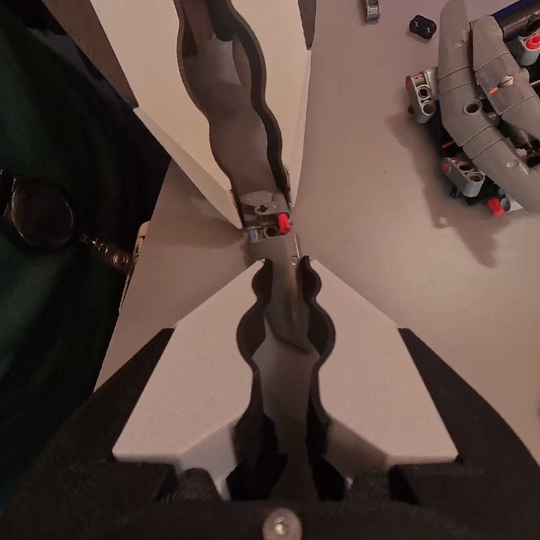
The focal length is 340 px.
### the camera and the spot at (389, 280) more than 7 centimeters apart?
Yes

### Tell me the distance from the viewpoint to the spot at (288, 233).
I'd say 15.7 centimeters.

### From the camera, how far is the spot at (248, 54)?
Around 14.3 centimeters.

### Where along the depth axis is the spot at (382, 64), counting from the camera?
Roughly 20.3 centimeters from the viewpoint.

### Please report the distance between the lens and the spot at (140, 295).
The camera is 17.1 centimeters from the spot at (140, 295).

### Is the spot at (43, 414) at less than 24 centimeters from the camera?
Yes

